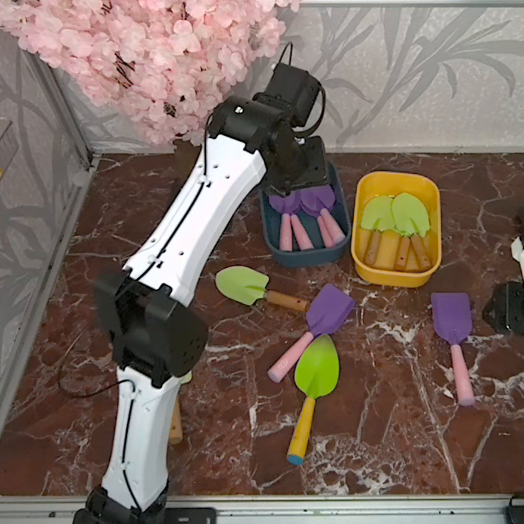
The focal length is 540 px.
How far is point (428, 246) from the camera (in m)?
1.051
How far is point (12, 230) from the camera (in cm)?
100.3
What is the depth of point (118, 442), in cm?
61.6
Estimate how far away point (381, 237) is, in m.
1.070
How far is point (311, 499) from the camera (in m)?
0.798
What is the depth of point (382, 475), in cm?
80.6
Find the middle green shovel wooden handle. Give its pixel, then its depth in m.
(399, 205), 1.118 m
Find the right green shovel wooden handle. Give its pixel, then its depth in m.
(417, 210), 1.112 m
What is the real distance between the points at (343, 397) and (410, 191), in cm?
44.7
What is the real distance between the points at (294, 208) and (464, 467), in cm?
55.7
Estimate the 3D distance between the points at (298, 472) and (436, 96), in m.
0.784
